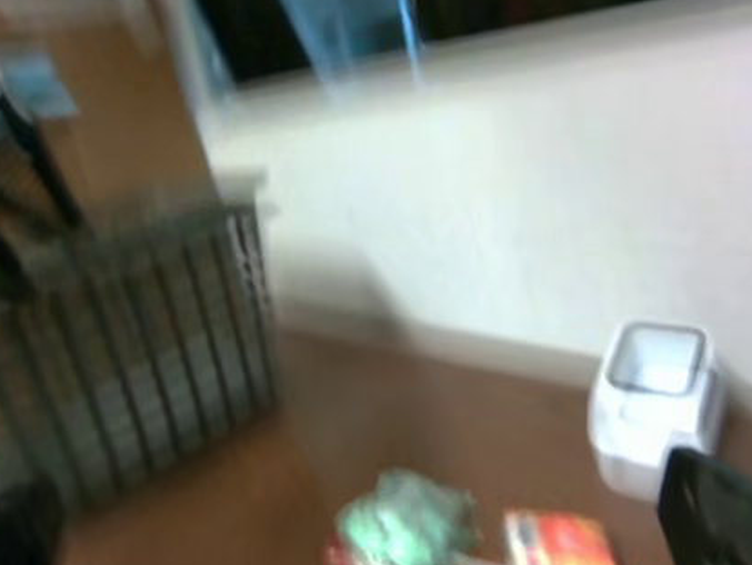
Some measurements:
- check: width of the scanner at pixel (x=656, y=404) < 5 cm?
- no
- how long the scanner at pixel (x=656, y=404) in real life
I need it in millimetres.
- 165 mm
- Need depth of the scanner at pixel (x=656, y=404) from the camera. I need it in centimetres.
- 50.4 cm
